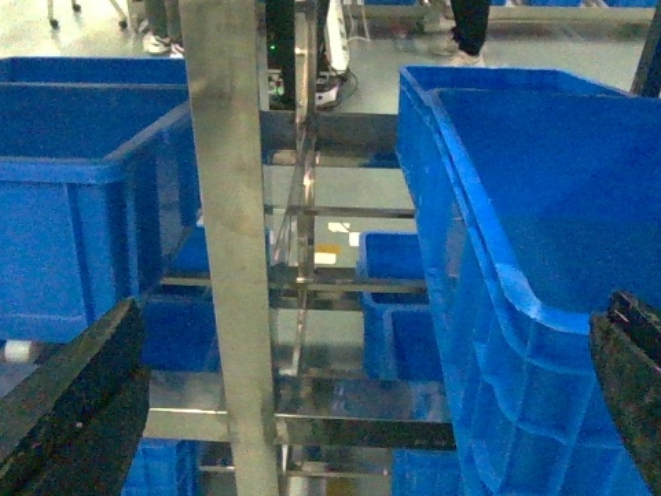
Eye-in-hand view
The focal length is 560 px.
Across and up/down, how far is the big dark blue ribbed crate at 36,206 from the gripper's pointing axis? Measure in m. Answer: left by 0.240 meters, down by 0.176 meters
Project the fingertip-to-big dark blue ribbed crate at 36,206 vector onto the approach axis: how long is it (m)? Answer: 0.296 meters
